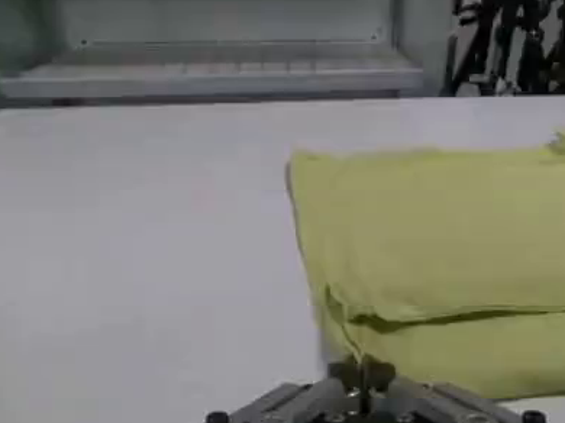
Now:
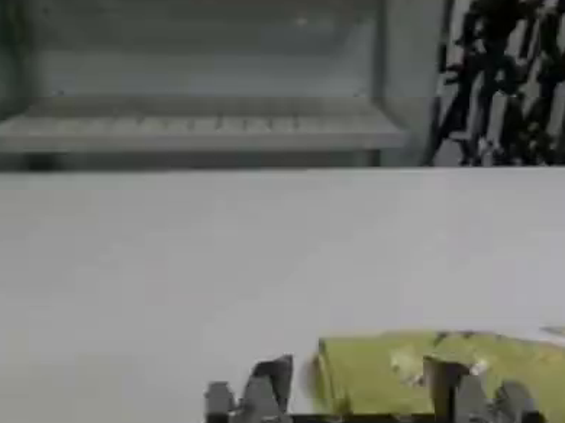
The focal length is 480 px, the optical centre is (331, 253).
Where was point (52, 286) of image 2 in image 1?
[97, 194]
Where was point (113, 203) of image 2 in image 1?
[144, 131]
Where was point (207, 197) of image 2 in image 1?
[229, 125]
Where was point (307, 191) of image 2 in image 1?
[322, 119]
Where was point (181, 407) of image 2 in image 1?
[212, 277]
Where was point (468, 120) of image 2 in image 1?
[487, 61]
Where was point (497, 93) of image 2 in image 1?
[517, 30]
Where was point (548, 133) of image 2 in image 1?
out of view
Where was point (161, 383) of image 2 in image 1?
[195, 261]
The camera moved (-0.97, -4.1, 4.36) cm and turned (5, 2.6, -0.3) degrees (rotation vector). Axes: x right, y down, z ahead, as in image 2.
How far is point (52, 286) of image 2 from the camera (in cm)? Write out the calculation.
Match in image 1: (97, 194)
Lens distortion: small
Corrected for the turn = (97, 194) rotated by (-5, -2.6, 0.3) degrees = (71, 234)
Disparity in y = 234 - 286 = -52 px
Pixels from centre = 234 - 253 = -19 px
Depth = (focal length * move down - pixels from centre * move ahead) / disparity = (480 * (-4.1) - (-19) * 4.36) / (-52) = (-1968 - (-82.84)) / (-52) = -1885.16 / (-52) = 36.3 cm
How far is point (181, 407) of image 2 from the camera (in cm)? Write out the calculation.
Match in image 1: (212, 277)
Lens distortion: small
Corrected for the turn = (212, 277) rotated by (-5, -2.6, 0.3) degrees = (187, 319)
Disparity in y = 319 - 407 = -88 px
Pixels from centre = 319 - 253 = 66 px
Depth = (focal length * move down - pixels from centre * move ahead) / disparity = (480 * (-4.1) - 66 * 4.36) / (-88) = (-1968 - 287.76) / (-88) = -2255.76 / (-88) = 25.6 cm
